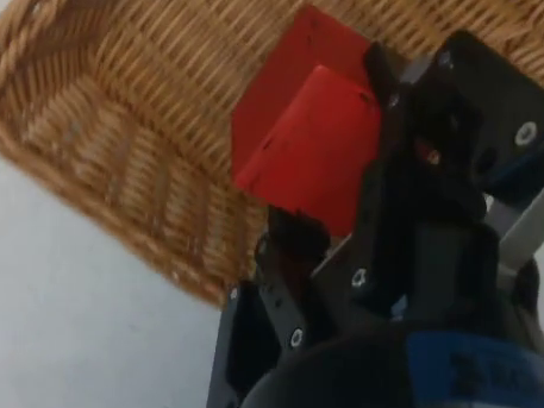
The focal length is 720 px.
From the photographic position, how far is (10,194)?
0.39 m

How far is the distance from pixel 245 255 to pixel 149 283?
0.09 metres

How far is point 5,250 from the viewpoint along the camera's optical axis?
40.6 centimetres

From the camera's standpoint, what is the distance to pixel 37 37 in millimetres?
280

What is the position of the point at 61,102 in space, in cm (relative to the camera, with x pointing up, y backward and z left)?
(4.4, -31.9, 9.3)

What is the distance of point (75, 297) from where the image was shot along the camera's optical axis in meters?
0.42

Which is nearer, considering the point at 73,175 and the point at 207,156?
the point at 73,175

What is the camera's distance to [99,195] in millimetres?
316

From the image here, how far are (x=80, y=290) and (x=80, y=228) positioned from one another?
43 millimetres

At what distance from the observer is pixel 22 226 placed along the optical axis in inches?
15.65

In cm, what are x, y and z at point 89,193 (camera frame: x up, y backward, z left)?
(0.5, -31.2, 7.9)

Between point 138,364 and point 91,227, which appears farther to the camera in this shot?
point 138,364

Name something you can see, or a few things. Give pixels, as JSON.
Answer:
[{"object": "red block", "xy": [306, 133]}]

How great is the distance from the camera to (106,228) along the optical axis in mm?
318

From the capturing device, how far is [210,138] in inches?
13.75

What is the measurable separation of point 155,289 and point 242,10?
17.4 cm

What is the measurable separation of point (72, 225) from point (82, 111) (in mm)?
90

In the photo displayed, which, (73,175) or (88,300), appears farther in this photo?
(88,300)
